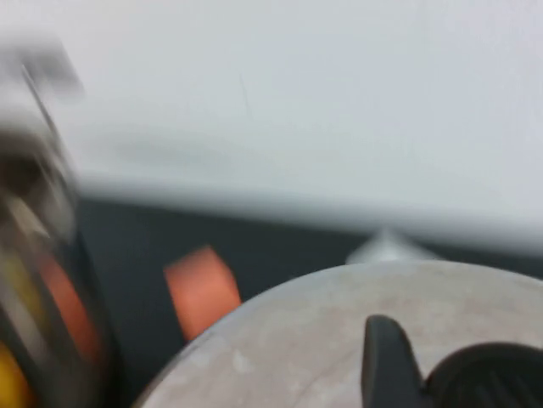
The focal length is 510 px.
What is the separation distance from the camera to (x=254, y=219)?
0.499m

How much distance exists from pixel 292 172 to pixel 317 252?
7.7 cm

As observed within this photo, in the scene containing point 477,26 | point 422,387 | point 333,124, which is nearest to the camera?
point 422,387

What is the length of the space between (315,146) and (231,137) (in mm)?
79

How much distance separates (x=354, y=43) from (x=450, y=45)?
68 millimetres

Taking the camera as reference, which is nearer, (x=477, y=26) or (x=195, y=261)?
(x=477, y=26)

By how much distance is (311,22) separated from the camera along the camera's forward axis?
38.7 cm

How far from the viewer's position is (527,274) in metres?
0.409

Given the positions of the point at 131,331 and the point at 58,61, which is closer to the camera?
the point at 131,331

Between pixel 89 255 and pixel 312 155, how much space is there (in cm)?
21.8

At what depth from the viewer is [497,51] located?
1.174 ft

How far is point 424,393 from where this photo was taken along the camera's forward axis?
0.084 meters

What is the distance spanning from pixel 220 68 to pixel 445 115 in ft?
0.609

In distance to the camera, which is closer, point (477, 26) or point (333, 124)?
point (477, 26)

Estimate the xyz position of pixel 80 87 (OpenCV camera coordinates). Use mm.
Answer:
(-179, -120, 490)

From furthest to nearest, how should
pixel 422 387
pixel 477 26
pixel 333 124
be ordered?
pixel 333 124 → pixel 477 26 → pixel 422 387

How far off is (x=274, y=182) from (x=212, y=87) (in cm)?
10.2

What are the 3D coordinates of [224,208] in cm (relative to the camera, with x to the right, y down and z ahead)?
(-4.6, -0.6, 51.4)

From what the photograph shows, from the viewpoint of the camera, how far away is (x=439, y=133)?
0.403 m

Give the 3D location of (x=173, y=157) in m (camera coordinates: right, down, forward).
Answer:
(-0.094, -0.056, 0.500)

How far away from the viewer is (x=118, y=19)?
0.436 meters

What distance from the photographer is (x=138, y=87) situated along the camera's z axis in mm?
469

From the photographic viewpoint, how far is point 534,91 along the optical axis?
364 millimetres
